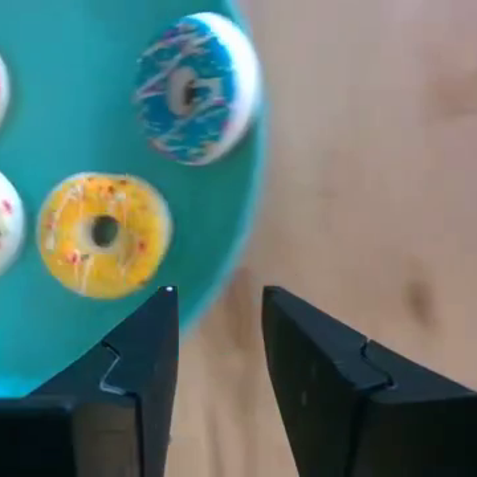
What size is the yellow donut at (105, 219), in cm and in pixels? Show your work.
Physical size ≈ 4.9 cm
Opposite edges: (37, 236), (170, 236)
Size in the image = 170 - 37 = 133 px
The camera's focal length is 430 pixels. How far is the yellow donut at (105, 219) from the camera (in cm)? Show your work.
Depth = focal length * physical size / size in the image = 430 * 4.9 / 133 = 15.8 cm
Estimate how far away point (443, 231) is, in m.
0.158
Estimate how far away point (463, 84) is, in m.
0.158
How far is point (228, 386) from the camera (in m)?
0.168
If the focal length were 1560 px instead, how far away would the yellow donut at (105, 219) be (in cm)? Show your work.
Depth = focal length * physical size / size in the image = 1560 * 4.9 / 133 = 57.5 cm
